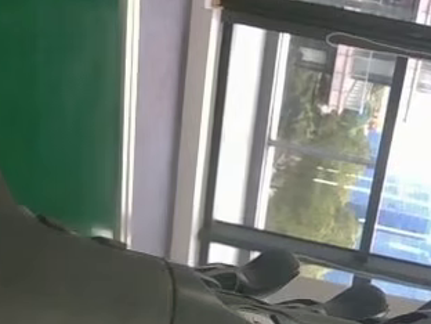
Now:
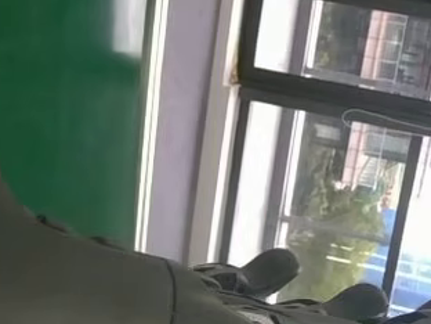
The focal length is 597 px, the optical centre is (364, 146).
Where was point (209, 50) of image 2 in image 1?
out of view
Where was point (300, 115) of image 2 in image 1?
[285, 37]
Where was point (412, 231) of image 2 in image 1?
[398, 155]
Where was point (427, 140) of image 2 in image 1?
[413, 63]
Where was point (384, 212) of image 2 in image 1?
[371, 135]
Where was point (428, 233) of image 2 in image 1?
[414, 155]
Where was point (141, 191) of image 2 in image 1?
[126, 116]
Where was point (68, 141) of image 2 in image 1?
[49, 66]
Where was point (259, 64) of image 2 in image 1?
out of view
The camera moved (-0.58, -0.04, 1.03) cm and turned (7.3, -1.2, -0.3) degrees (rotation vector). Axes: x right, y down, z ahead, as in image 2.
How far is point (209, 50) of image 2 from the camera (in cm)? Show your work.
In image 1: out of view, so can't triangulate
Depth ≈ 218.0 cm
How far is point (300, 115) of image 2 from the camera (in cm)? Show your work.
In image 1: (285, 37)
Lens distortion: small
Corrected for the turn = (285, 37) rotated by (-7.3, 1.2, 0.3) degrees = (299, 114)
Parallax in x = 299 − 300 = -1 px, too small to triangulate
Depth ≈ 252.5 cm
